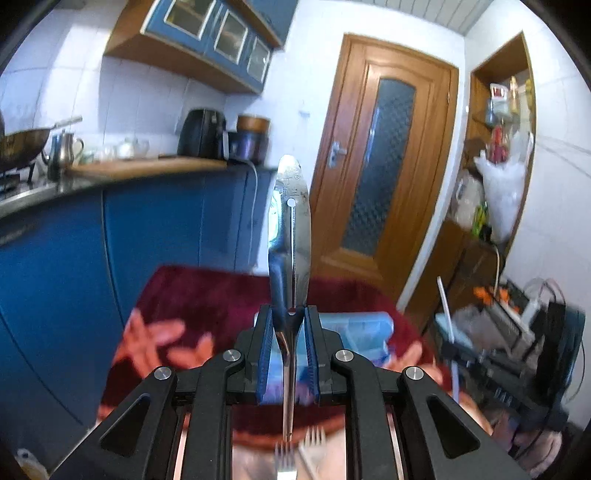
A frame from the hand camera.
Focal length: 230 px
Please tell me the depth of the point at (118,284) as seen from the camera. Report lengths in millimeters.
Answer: approximately 543 mm
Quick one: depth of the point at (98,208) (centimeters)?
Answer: approximately 41.3 cm
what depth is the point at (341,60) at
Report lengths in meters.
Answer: approximately 1.122 m
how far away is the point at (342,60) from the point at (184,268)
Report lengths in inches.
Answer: approximately 63.4 in
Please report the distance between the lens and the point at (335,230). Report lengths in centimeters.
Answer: approximately 157.3 cm
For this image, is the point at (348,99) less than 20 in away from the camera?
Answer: no
